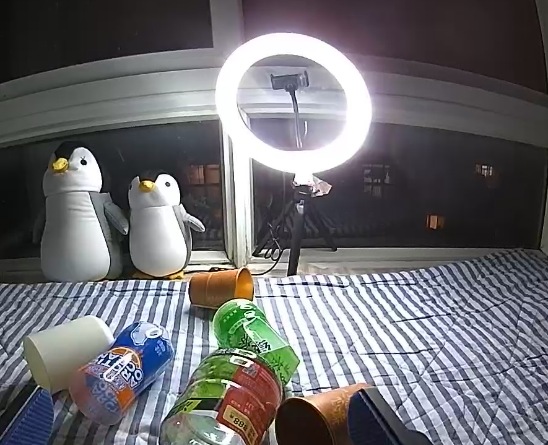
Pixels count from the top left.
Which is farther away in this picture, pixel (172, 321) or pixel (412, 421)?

pixel (172, 321)

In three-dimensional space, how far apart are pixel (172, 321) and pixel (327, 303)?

about 10 inches

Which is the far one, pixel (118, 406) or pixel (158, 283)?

pixel (158, 283)

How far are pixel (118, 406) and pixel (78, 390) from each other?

about 2 inches

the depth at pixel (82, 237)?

about 26 inches

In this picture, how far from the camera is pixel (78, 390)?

about 12 inches

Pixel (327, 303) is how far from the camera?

about 24 inches

